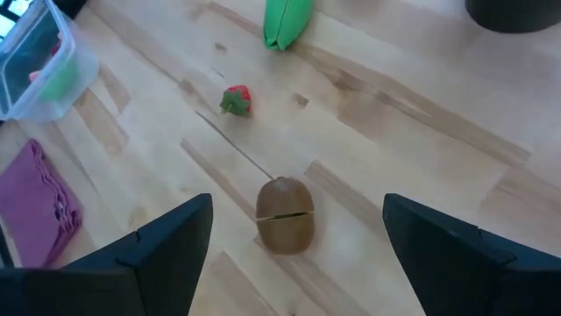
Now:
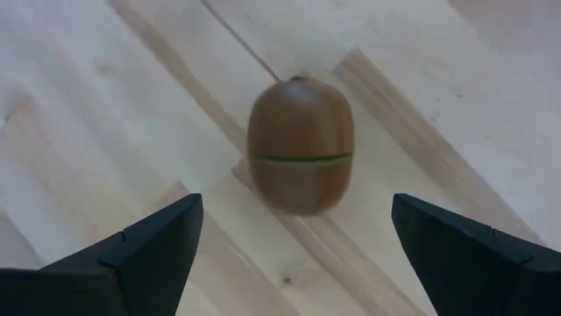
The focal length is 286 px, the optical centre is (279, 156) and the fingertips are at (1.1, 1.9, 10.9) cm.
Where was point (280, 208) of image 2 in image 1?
[277, 253]
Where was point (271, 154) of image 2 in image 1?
[267, 215]
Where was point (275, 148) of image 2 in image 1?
[269, 212]
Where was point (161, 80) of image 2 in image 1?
[214, 191]
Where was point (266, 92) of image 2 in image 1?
[265, 185]
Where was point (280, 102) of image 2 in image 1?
[270, 188]
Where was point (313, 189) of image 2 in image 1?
[293, 234]
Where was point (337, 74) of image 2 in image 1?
[307, 174]
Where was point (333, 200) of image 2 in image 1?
[308, 243]
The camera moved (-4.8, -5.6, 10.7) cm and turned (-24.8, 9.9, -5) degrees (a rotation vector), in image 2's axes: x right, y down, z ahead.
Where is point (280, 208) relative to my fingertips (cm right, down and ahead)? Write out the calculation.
In image 1: (277, 253)
Lens distortion: small
With the camera's turn undone = (277, 253) rotated by (24.8, -9.9, 5) degrees = (225, 123)
Parallax in y = 123 − 208 = -85 px
Pixels from centre = 123 − 156 = -33 px
Depth = (focal length × move down − pixels from centre × move ahead) / parallax = (286 × (-5.6) − (-33) × 10.7) / (-85) = (-1601.6 − (-353.1)) / (-85) = -1248.5 / (-85) = 14.7 cm
Right of the camera = (x − centre x) × depth / focal length = (280 − 279) × 14.7 / 286 = 0.1 cm
Down from the camera = (y − centre y) × depth / focal length = (208 − 156) × 14.7 / 286 = 2.7 cm
From the fingertips = (right, down, depth) − fingertips = (0.1, 2.7, 14.7) − (1.1, 1.9, 10.9) = (-1.0, 0.8, 3.8) cm
Would the fingertips close on that exact spot? no
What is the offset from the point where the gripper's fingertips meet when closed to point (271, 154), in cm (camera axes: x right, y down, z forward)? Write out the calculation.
In image 1: (267, 215)
Lens distortion: small
With the camera's turn undone = (267, 215) rotated by (24.8, -9.9, 5) degrees = (216, 85)
Parallax in y = 85 − 154 = -69 px
Pixels from centre = 85 − 156 = -71 px
Depth = (focal length × move down − pixels from centre × move ahead) / parallax = (286 × (-5.6) − (-71) × 10.7) / (-69) = (-1601.6 − (-759.7)) / (-69) = -841.9 / (-69) = 12.2 cm
Right of the camera = (x − centre x) × depth / focal length = (271 − 279) × 12.2 / 286 = -0.3 cm
Down from the camera = (y − centre y) × depth / focal length = (154 − 156) × 12.2 / 286 = -0.1 cm
From the fingertips = (right, down, depth) − fingertips = (-0.3, -0.1, 12.2) − (1.1, 1.9, 10.9) = (-1.4, -2.0, 1.3) cm
Would the fingertips close on that exact spot? no
